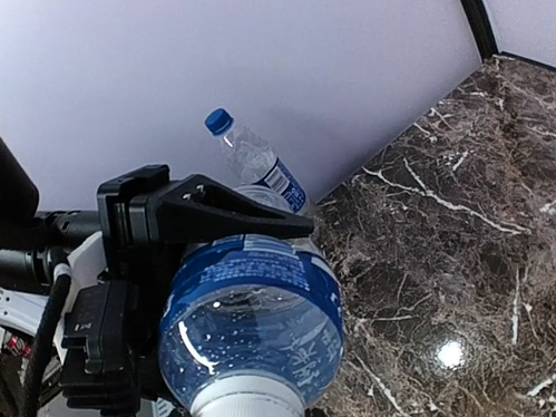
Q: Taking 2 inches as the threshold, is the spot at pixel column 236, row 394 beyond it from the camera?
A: Yes.
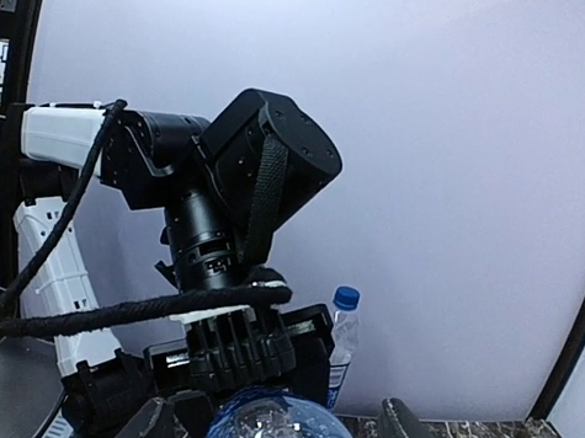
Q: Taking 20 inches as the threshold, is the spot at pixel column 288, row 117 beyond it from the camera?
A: No.
